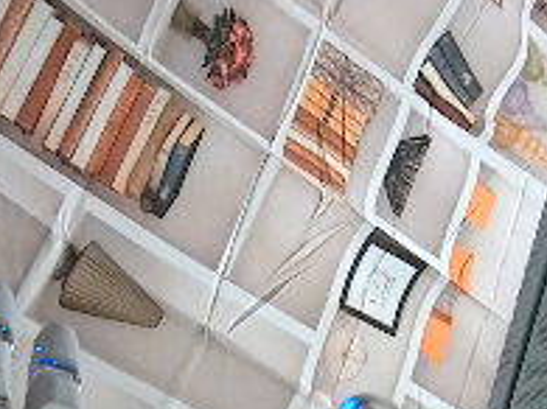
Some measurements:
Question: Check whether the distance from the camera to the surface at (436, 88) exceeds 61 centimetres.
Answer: yes

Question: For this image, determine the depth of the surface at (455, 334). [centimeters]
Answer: 94.9 centimetres

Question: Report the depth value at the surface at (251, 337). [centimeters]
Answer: 76.5 centimetres

